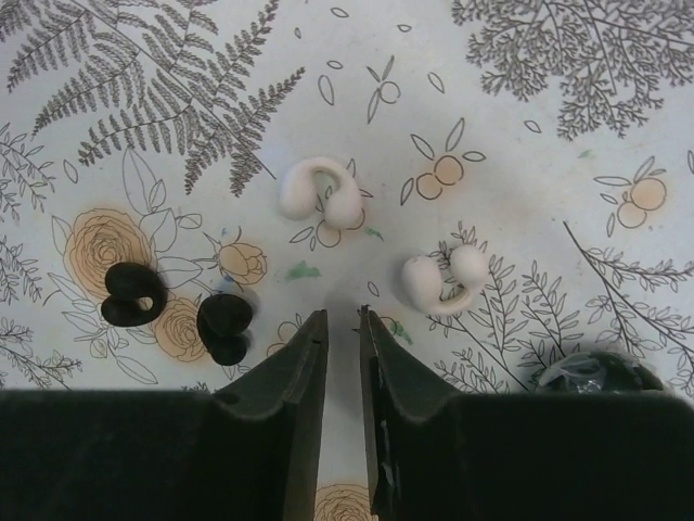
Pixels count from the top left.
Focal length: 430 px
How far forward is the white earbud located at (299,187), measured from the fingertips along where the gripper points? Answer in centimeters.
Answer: 3.0 cm
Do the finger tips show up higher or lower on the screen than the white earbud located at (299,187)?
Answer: lower
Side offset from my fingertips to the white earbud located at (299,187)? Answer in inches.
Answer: left by 0.6 in
